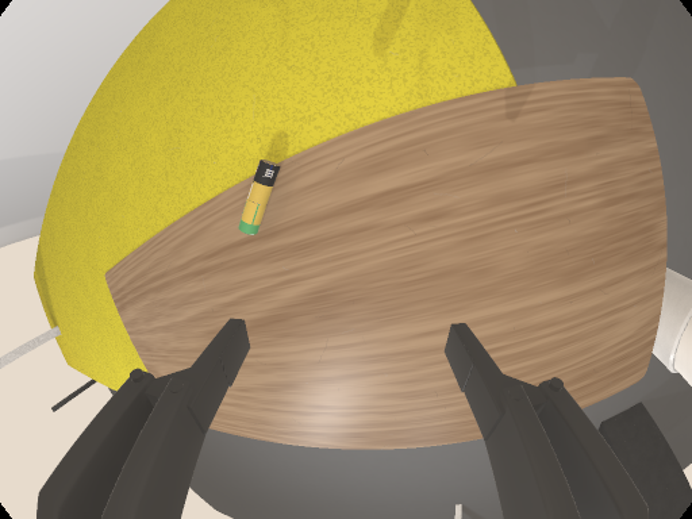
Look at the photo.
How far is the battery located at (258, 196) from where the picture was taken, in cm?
Close to 15.9 cm.
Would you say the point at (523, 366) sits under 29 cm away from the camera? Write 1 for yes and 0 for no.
1
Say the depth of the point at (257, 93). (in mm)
Roughly 154 mm.
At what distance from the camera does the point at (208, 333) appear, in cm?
I'd estimate 22.9 cm.
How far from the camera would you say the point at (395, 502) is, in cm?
127.7 cm, roughly.
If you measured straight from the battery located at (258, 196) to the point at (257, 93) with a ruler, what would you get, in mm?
About 78 mm, straight-line.
